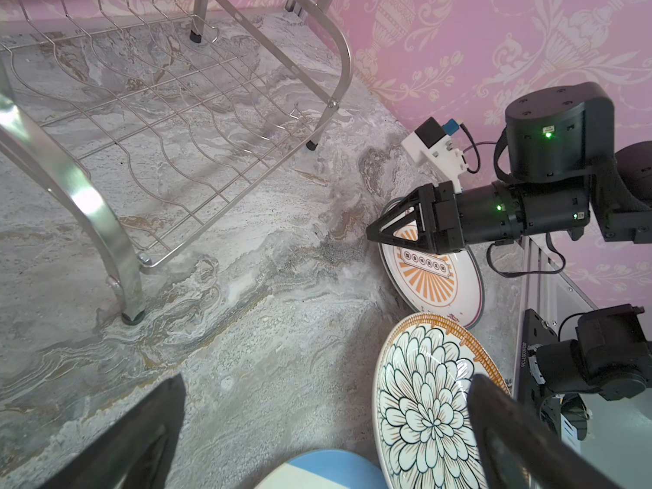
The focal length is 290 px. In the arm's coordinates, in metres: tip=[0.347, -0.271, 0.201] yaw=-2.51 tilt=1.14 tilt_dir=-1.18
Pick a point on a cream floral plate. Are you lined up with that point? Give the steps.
Cream floral plate: pixel (431, 357)
Going straight down, the gripper lands at: (211, 426)
Gap right in the image ≈ 0.244 m
Gap up in the image ≈ 0.068 m
Image right, in the arm's axes = (cos(yaw), sin(yaw)) = (cos(-2.51), sin(-2.51)) = (-0.807, -0.590)
Image up, in the arm's axes = (-sin(yaw), cos(yaw)) = (0.590, -0.807)
Move = gap right · image right + gap up · image up = 0.244 · (-0.807, -0.590) + 0.068 · (0.590, -0.807) = (-0.157, -0.199) m
New position = tip + move = (0.347, -0.271) + (-0.157, -0.199) = (0.190, -0.470) m
Length of the move = √((-0.157)² + (-0.199)²) = 0.253 m
Lined up (within 0.02 m)? 0.253 ≥ 0.02, so no
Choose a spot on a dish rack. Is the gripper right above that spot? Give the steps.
Dish rack: pixel (209, 83)
Going straight down, the gripper lands at: (211, 426)
Gap right in the image ≈ -0.084 m
Gap up in the image ≈ 0.378 m
Image right, in the arm's axes = (cos(yaw), sin(yaw)) = (cos(-2.51), sin(-2.51)) = (-0.807, -0.590)
Image up, in the arm's axes = (-sin(yaw), cos(yaw)) = (0.590, -0.807)
Move = gap right · image right + gap up · image up = -0.084 · (-0.807, -0.590) + 0.378 · (0.590, -0.807) = (0.291, -0.255) m
New position = tip + move = (0.347, -0.271) + (0.291, -0.255) = (0.638, -0.526) m
Length of the move = √(0.291² + (-0.255)²) = 0.387 m
Lined up (within 0.02 m)? 0.387 ≥ 0.02, so no
